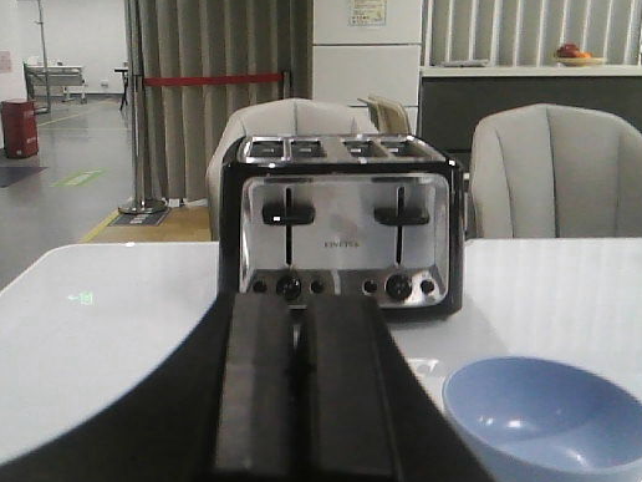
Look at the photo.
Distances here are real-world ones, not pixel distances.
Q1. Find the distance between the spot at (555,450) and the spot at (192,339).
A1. Approximately 16.9 inches

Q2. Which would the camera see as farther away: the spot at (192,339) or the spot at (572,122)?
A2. The spot at (572,122)

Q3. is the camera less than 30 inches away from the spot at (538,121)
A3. No

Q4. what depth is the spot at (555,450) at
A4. Approximately 18.2 inches

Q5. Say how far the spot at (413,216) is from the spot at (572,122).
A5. Approximately 39.5 inches

